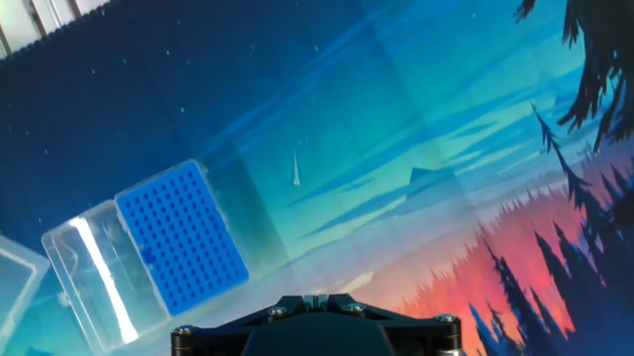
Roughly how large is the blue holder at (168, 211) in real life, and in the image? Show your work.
Physical size ≈ 12.4 cm
Edge pixels: (153, 177), (211, 298)
Apparent size = √((211 - 153)² + (298 - 177)²) = 134 px
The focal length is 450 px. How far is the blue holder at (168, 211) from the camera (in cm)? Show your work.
Depth = focal length × physical size / apparent size = 450 × 12.4 / 134 = 41.6 cm
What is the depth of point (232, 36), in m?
0.450
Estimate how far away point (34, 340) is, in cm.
44.3
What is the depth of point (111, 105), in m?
0.450
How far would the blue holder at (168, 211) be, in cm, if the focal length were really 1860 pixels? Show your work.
Depth = focal length × physical size / apparent size = 1860 × 12.4 / 134 = 172.1 cm
